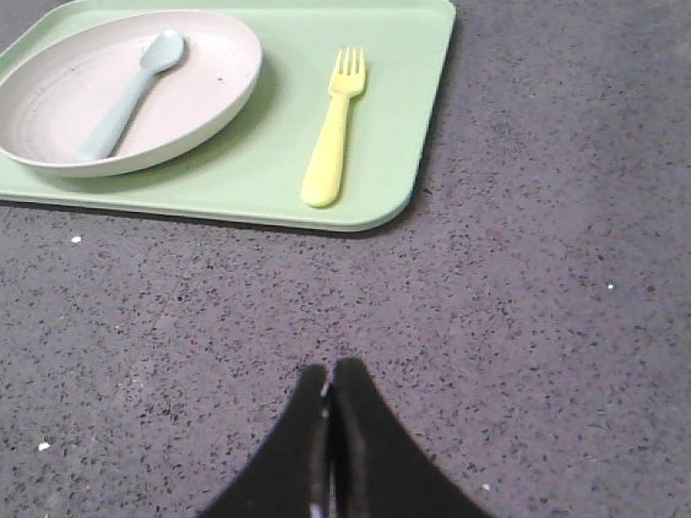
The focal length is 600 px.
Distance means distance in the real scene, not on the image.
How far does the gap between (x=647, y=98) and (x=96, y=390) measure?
1.191ft

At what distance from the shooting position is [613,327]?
27.8 centimetres

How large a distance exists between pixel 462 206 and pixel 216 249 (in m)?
0.141

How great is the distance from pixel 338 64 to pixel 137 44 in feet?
0.575

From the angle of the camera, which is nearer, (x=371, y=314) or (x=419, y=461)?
(x=419, y=461)

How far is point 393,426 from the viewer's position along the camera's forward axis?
0.089 meters

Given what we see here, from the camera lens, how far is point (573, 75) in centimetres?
41.2

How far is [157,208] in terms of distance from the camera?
35.2 centimetres

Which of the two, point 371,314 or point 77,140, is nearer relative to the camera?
point 371,314

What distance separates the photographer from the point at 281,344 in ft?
0.959

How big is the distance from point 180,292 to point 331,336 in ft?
0.290

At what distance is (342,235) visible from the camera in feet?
1.103

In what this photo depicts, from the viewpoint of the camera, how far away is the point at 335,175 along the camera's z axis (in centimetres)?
35.8

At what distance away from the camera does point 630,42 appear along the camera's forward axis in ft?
1.418

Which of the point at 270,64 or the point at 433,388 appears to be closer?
the point at 433,388

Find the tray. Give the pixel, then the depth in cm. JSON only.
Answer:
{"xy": [248, 173], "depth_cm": 37.8}

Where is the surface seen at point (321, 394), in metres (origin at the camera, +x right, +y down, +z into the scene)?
(-0.004, 0.022, 0.098)

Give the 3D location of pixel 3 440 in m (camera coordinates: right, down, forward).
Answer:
(-0.155, 0.082, 0.274)
